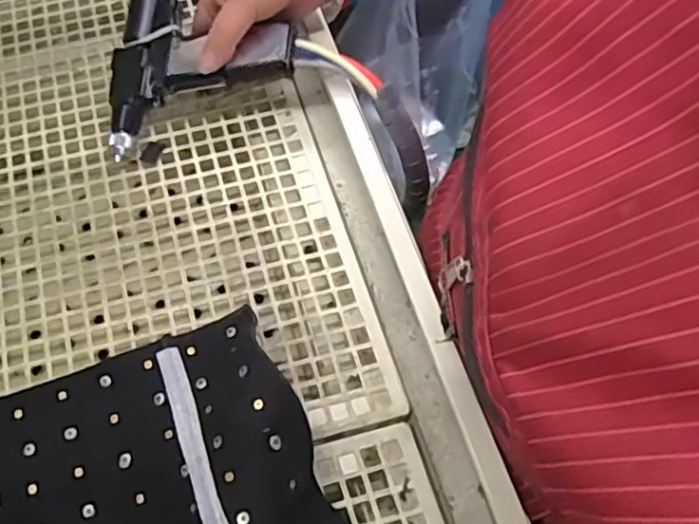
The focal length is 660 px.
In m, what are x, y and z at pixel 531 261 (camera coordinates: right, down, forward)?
(0.064, -0.001, 0.252)

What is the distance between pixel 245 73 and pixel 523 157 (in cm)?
25.5

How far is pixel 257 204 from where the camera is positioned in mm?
460

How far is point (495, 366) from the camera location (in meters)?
0.26

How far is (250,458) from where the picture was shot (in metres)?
0.35

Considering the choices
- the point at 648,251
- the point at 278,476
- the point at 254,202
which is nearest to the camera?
the point at 648,251

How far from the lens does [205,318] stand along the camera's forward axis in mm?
422

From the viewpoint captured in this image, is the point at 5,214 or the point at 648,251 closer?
the point at 648,251

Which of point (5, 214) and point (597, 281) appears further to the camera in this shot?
point (5, 214)

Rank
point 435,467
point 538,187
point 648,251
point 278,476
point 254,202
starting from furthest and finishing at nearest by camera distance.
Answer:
point 254,202 → point 435,467 → point 278,476 → point 538,187 → point 648,251

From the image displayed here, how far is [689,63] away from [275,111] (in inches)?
13.02

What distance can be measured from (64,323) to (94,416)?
0.214 feet

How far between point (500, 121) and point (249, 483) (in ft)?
0.71

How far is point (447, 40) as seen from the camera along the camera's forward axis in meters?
0.87

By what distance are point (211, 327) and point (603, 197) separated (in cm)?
26.2

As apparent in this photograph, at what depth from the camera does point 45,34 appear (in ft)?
1.63

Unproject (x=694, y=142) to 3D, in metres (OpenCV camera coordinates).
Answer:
(0.097, -0.035, 0.205)

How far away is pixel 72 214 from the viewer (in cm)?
43.9

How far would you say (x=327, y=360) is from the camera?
1.384 ft

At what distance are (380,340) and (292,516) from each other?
123 mm

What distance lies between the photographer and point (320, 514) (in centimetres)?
38.7

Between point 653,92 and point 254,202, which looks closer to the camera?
point 653,92

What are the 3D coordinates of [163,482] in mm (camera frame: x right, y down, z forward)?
(-106, 124, 372)
